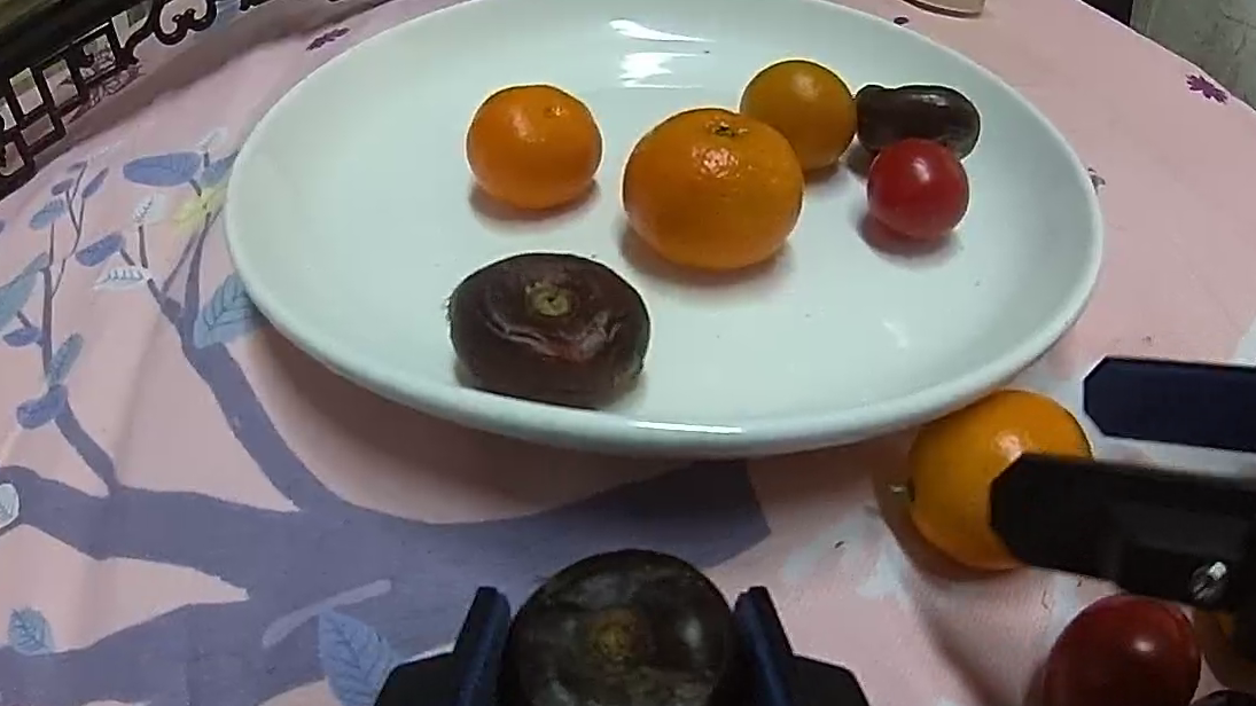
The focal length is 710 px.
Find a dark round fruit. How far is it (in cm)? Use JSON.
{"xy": [621, 673], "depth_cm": 10.4}
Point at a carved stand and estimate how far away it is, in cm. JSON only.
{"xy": [182, 6], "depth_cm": 28.0}
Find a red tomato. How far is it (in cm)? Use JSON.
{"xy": [919, 189], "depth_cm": 17.0}
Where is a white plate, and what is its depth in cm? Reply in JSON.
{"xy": [344, 269], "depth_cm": 17.6}
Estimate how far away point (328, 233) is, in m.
0.184
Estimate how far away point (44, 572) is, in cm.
13.4
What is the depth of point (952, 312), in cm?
16.8
